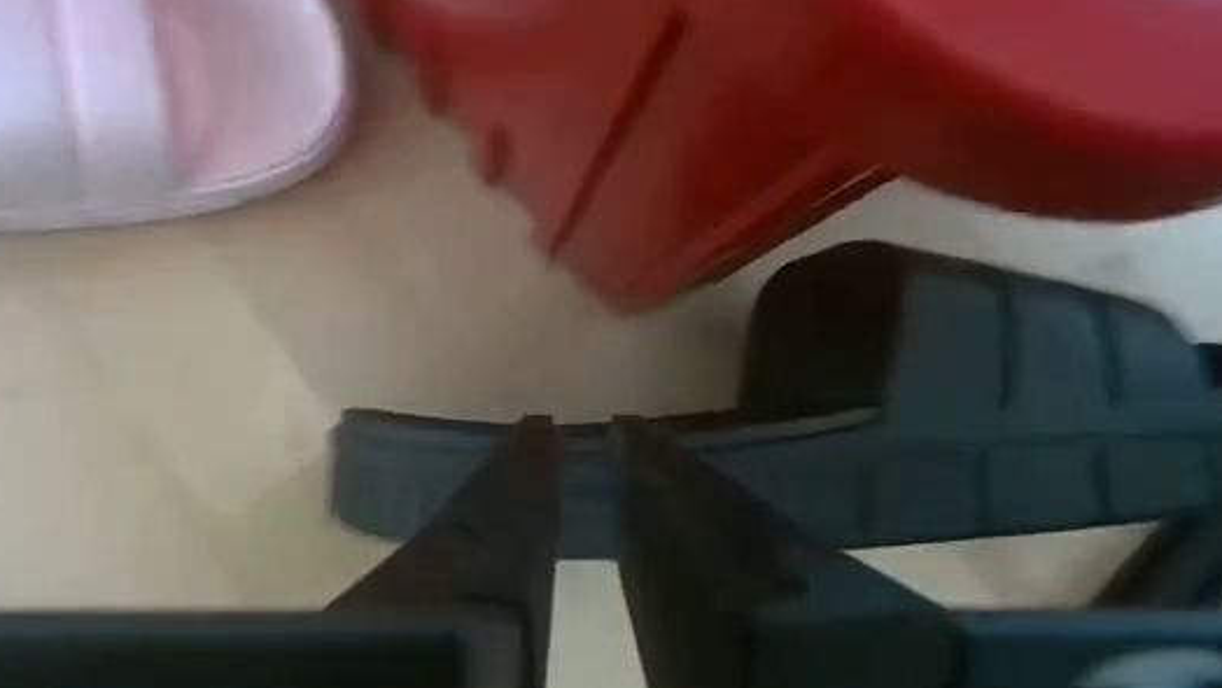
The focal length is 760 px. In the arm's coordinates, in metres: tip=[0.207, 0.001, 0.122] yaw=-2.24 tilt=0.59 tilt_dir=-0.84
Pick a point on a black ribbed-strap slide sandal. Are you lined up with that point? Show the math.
Black ribbed-strap slide sandal: pixel (994, 406)
Spot straight below the gripper: (506, 474)
Gap right in the picture ≈ 0.098 m
Gap up in the picture ≈ 0.013 m
Picture right, in the arm's axes = (cos(yaw), sin(yaw)) = (cos(-2.24), sin(-2.24)) = (-0.620, -0.784)
Picture up, in the arm's axes = (-sin(yaw), cos(yaw)) = (0.784, -0.620)
Move = gap right × picture right + gap up × picture up = 0.098 × (-0.620, -0.784) + 0.013 × (0.784, -0.620) = (-0.051, -0.085) m
Goal = tip + move = (0.207, 0.001) + (-0.051, -0.085) = (0.156, -0.084) m
Distance to move = √((-0.051)² + (-0.085)²) = 0.099 m
Lined up (within 0.02 m)? 0.099 ≥ 0.02, so no
